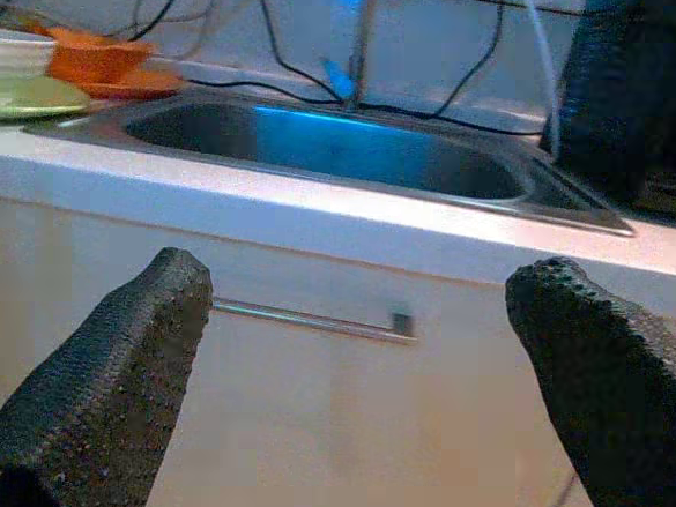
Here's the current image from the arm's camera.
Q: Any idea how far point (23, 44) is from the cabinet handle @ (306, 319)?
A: 0.362 m
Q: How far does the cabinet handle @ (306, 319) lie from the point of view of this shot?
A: 0.365 m
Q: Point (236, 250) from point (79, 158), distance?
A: 0.145 m
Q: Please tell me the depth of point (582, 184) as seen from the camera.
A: 0.538 m
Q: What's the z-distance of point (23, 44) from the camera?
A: 0.413 m
